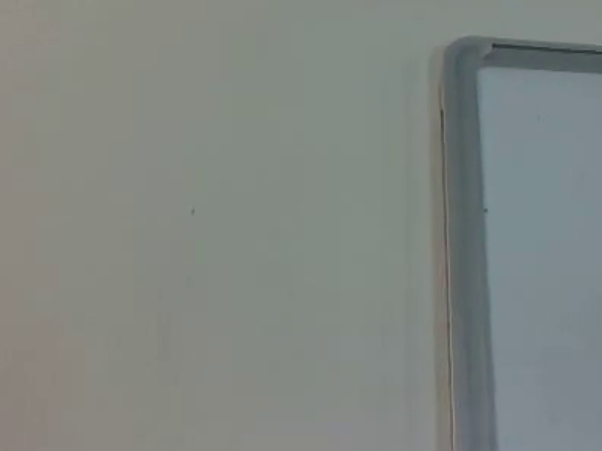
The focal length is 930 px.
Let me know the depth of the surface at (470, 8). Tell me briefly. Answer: Measured from the camera, the surface at (470, 8) is 48.5 cm away.
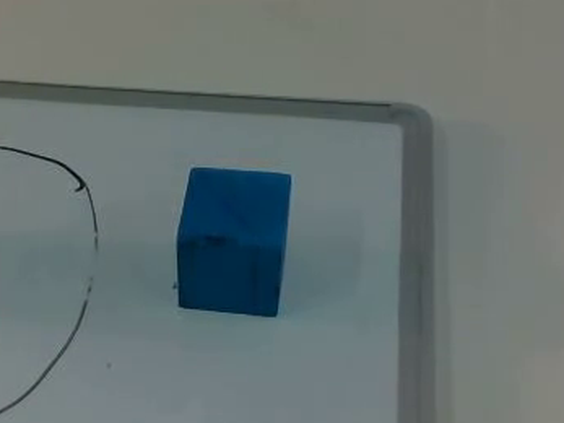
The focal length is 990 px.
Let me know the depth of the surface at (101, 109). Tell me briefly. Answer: Measured from the camera, the surface at (101, 109) is 58.8 cm away.
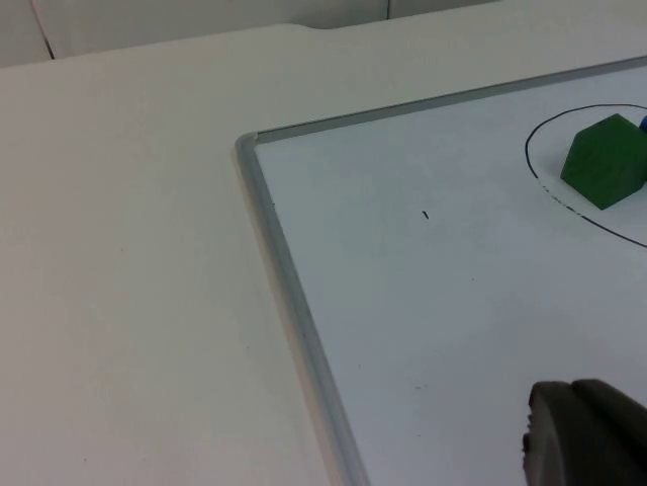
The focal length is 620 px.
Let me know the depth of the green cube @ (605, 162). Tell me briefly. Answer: Measured from the camera, the green cube @ (605, 162) is 50.7 cm away.
